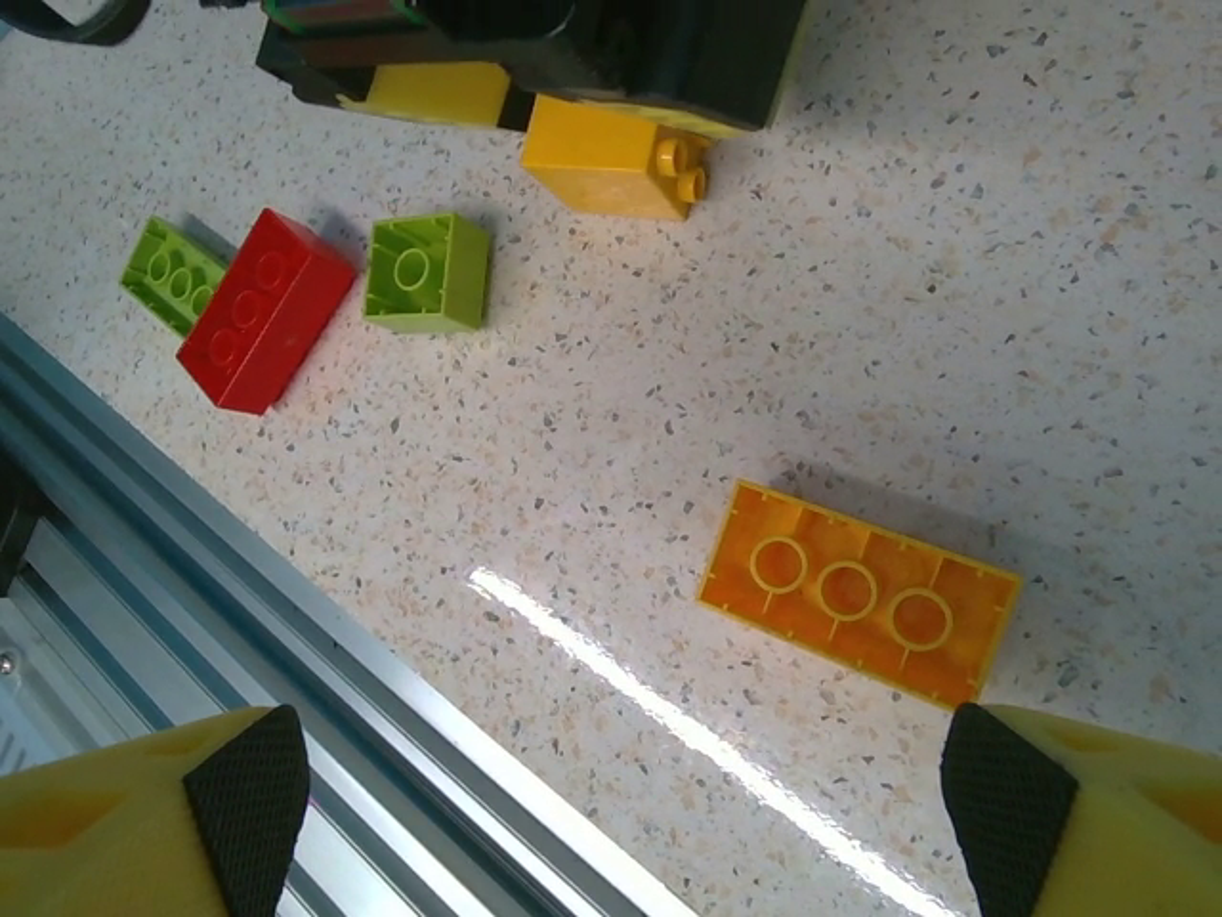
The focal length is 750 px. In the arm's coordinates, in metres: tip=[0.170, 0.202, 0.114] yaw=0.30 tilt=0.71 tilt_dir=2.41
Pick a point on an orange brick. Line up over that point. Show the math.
Orange brick: pixel (860, 593)
Where the gripper would land: (792, 653)
Error right in the picture ≈ 0.020 m
Error up in the picture ≈ 0.016 m
Picture right, in the arm's axes = (cos(yaw), sin(yaw)) = (cos(0.30), sin(0.30)) = (0.955, 0.296)
Picture up, in the arm's axes = (-sin(yaw), cos(yaw)) = (-0.296, 0.955)
Move = error right * picture right + error up * picture up = 0.020 * (0.955, 0.296) + 0.016 * (-0.296, 0.955) = (0.014, 0.021) m
Goal = tip + move = (0.170, 0.202) + (0.014, 0.021) = (0.184, 0.223) m
Length of the move = sqrt(0.014^2 + 0.021^2) = 0.025 m
Lined up before moving (within 0.02 m)? 0.025 >= 0.02, so no
